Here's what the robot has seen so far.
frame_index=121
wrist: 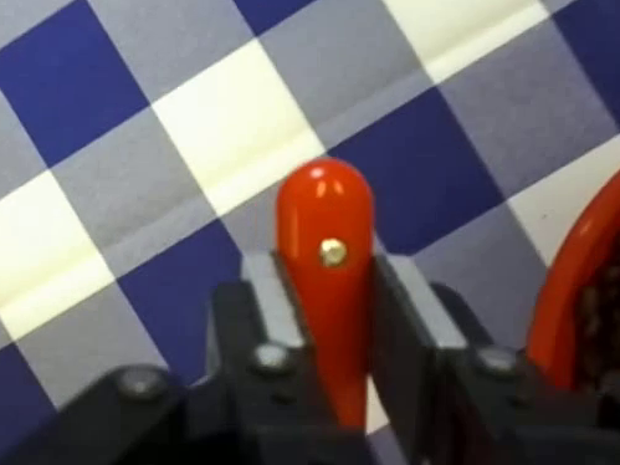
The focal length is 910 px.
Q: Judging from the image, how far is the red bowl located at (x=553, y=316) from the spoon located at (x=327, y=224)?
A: 0.103 m
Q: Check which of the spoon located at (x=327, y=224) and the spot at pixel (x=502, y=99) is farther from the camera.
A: The spot at pixel (x=502, y=99)
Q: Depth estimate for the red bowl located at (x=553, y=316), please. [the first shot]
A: 0.250 m
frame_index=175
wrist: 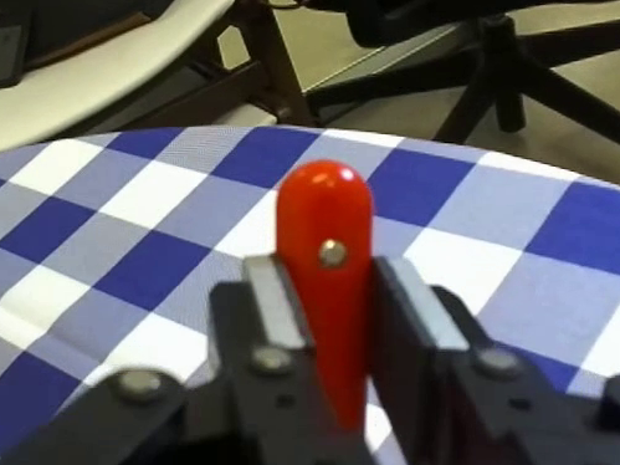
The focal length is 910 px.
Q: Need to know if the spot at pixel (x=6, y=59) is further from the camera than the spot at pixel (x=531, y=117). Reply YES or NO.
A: NO
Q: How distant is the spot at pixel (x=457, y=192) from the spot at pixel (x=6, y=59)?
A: 0.760 m
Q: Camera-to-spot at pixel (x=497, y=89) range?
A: 1.471 m
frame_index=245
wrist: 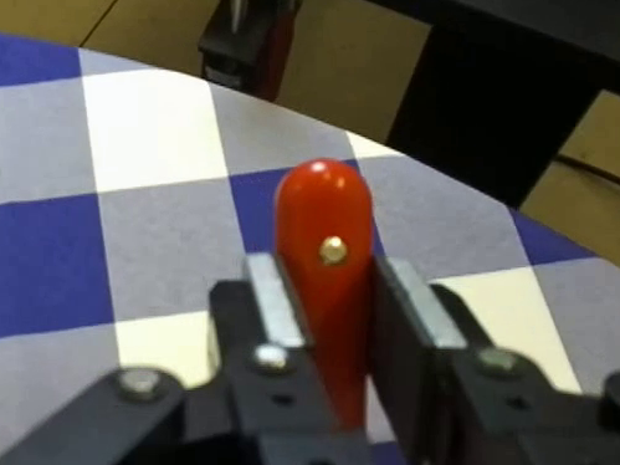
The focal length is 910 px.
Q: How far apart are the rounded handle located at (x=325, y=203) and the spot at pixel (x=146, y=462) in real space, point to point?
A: 0.071 m
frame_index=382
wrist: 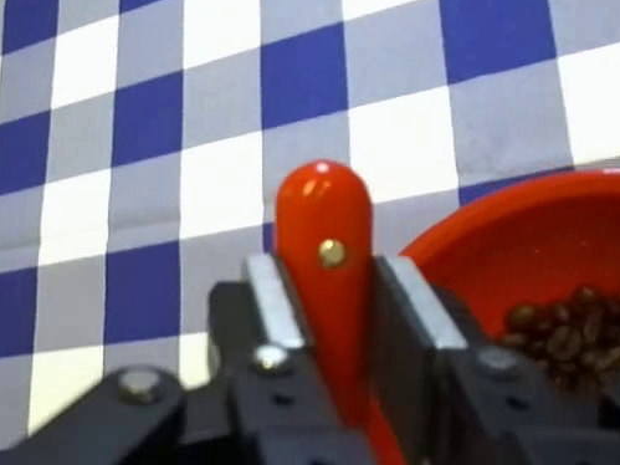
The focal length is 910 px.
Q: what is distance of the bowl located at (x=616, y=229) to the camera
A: 0.298 m
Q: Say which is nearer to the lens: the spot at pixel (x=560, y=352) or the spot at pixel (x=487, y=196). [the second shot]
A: The spot at pixel (x=560, y=352)
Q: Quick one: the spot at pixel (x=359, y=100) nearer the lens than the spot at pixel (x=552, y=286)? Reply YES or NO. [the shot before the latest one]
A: NO
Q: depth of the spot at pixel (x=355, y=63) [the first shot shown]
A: 0.300 m
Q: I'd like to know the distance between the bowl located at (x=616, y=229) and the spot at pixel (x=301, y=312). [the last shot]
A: 0.178 m
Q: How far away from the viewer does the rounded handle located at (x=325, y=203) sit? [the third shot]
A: 0.168 m
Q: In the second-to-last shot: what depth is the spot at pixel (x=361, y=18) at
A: 1.289 m
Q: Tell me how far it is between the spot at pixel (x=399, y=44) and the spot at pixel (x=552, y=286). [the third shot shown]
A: 1.034 m
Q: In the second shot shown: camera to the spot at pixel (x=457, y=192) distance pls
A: 0.397 m
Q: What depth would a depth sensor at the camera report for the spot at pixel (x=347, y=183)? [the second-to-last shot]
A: 0.170 m
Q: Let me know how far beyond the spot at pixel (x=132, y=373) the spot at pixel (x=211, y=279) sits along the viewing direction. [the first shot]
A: 0.184 m
